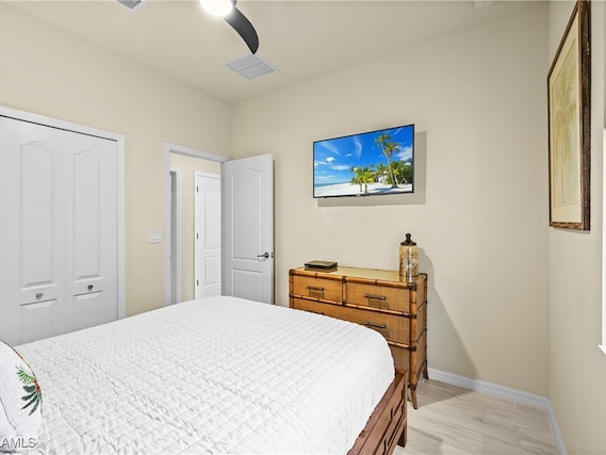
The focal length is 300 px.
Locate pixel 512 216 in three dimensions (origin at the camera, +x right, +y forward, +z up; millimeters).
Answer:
(1567, 2277, 80)

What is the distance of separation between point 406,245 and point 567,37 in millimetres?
1502

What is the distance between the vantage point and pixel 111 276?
8.89ft

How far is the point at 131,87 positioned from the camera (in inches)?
114

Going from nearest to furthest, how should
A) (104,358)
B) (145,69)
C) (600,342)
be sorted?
1. (600,342)
2. (104,358)
3. (145,69)

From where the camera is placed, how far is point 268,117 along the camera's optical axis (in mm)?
3605

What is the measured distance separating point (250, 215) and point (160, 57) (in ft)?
5.82

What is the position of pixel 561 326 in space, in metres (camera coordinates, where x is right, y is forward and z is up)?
(1.51, 1.77, -0.58)

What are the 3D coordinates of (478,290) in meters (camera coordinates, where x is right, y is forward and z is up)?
(1.39, 2.41, -0.50)

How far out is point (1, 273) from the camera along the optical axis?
6.90 ft

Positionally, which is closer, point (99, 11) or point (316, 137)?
point (99, 11)

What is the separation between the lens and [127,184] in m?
2.84

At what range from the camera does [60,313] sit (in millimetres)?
2408

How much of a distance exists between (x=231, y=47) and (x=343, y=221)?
1.88 m

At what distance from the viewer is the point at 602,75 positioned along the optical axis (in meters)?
1.17

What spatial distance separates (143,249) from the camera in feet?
9.78

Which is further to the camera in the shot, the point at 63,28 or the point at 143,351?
the point at 63,28

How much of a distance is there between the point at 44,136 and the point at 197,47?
1423 millimetres

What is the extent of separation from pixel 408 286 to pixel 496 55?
1.88 m

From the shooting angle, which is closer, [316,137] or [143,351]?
[143,351]

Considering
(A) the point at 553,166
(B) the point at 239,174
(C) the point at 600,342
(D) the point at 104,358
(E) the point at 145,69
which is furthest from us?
(B) the point at 239,174

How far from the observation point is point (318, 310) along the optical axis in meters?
2.64

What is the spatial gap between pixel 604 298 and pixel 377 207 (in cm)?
184
